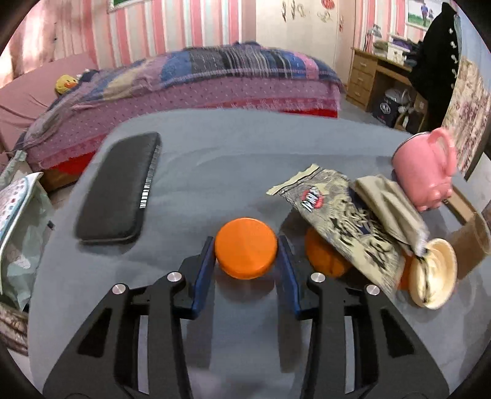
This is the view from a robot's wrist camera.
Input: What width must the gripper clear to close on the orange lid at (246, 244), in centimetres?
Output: 3.7 cm
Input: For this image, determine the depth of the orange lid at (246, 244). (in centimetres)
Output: 11.1 cm
